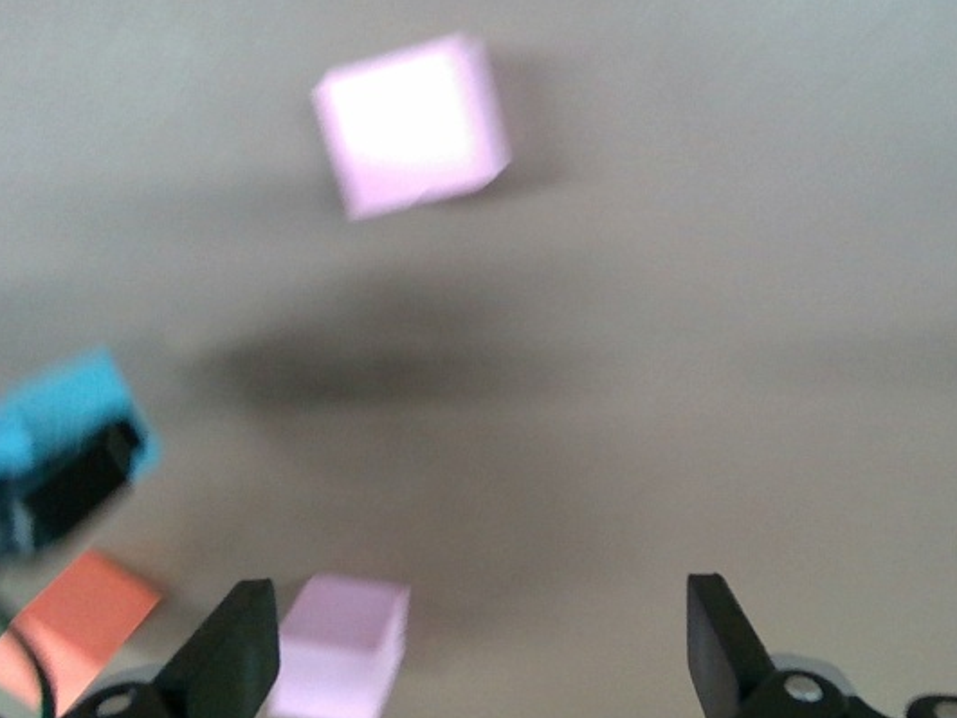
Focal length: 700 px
Prompt: Please report the left/right offset of the orange-red block at x=80, y=621 from the gripper. I need it in centimetres. Round it.
Response: Left 27 centimetres.

Prompt: to reach the light pink block at x=343, y=626 the gripper should move how much each direction in its frame
I need it in centimetres. Round it.
Response: Left 10 centimetres, then down 15 centimetres, then forward 24 centimetres.

Prompt: Say the depth of the orange-red block at x=80, y=621. I need it in centimetres. Round it.
Response: 44 centimetres.

